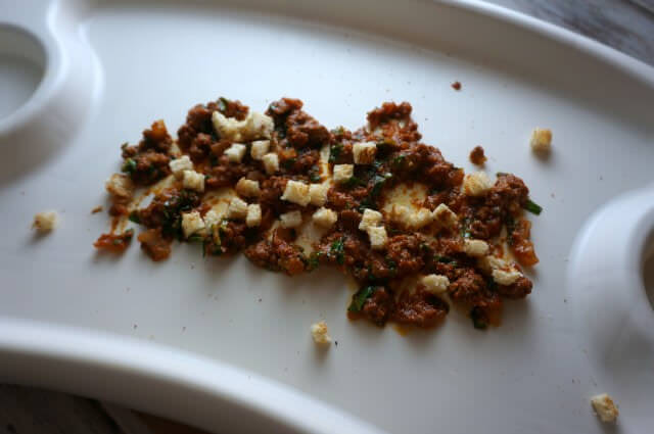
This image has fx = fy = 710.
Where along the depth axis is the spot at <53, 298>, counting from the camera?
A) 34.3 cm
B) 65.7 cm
A
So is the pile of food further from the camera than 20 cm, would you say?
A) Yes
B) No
A
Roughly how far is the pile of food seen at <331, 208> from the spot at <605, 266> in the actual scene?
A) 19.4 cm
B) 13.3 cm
B
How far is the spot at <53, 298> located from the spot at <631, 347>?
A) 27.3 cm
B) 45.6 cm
A
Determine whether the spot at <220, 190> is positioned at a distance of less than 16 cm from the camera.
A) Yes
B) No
B
